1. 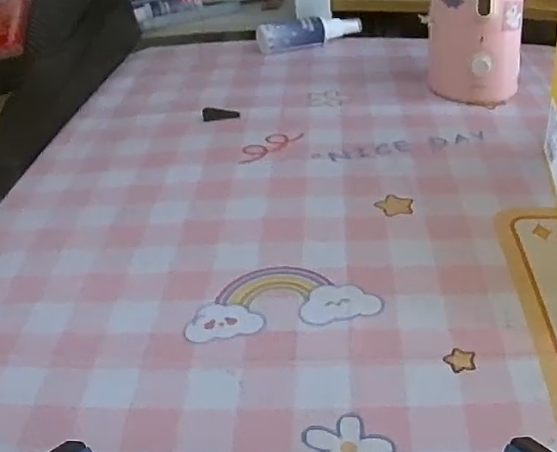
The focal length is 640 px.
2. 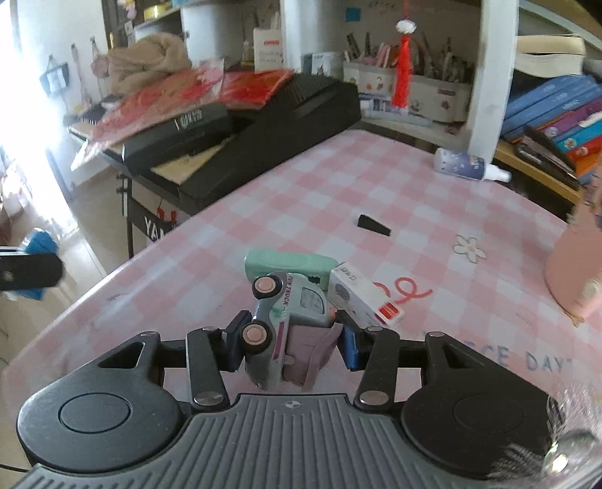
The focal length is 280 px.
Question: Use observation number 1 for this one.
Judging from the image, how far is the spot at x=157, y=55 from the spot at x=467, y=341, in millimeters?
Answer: 544

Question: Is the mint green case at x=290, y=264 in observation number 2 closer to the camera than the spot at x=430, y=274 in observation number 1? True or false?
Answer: true

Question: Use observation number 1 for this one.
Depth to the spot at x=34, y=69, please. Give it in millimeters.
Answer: 616

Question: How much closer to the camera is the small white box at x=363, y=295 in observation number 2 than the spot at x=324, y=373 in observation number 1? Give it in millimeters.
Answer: 140

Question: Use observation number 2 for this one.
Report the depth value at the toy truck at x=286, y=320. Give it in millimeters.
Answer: 106

